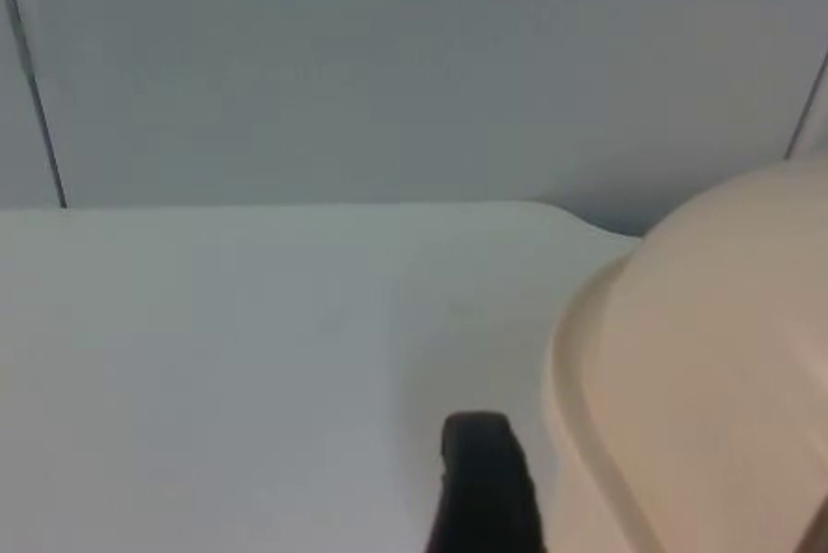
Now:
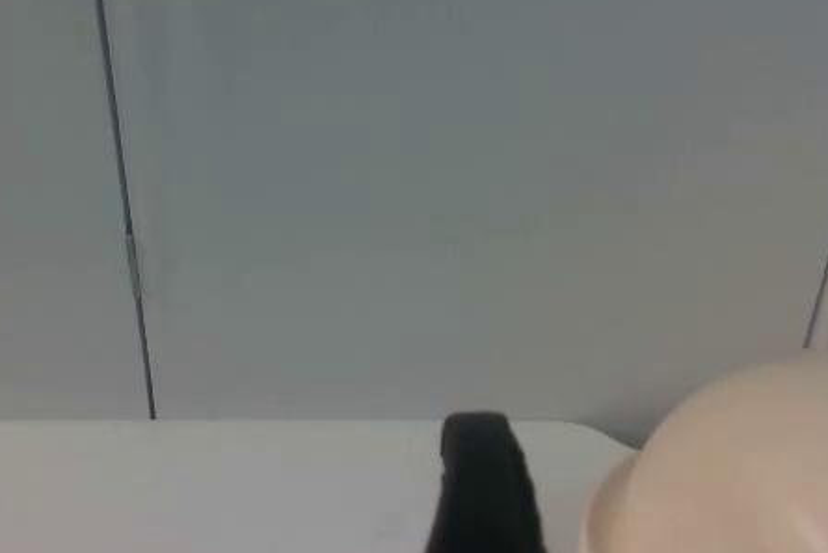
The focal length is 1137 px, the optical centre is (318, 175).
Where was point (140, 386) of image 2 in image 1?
[45, 172]
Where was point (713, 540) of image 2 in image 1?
[712, 389]
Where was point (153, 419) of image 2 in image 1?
[64, 208]
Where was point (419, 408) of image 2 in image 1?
[365, 190]
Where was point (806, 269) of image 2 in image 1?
[817, 26]
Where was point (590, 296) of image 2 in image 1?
[563, 64]
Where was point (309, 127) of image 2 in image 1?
out of view
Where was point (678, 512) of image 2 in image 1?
[667, 349]
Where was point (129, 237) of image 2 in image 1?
[10, 3]
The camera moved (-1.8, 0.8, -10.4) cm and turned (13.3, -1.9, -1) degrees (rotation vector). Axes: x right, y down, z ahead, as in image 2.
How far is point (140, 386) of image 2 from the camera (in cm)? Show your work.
Match in image 1: (45, 172)
Lens distortion: small
Without the rotation = (45, 172) rotated by (-13.3, 1.9, 1) degrees = (76, 435)
Parallax in x = 76 − 140 = -64 px
Pixels from centre = 76 − 318 = -242 px
Depth = (focal length × move right − pixels from centre × move ahead) / parallax = (1137 × (-1.8) − (-242) × (-10.4)) / (-64) = (-2046.6 − 2516.8) / (-64) = -4563.4 / (-64) = 71.3 cm
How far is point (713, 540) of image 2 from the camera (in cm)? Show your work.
Match in image 1: (712, 389)
Lens distortion: small
Without the rotation = (712, 389) rotated by (-13.3, 1.9, 1) degrees = (781, 693)
Parallax in y = 693 − 540 = 153 px
Pixels from centre = 693 − 175 = 518 px
Depth = (focal length × move down − pixels from centre × move ahead) / parallax = (1137 × 0.8 − 518 × (-10.4)) / 153 = (909.6 − (-5387.2)) / 153 = 6296.8 / 153 = 41.2 cm
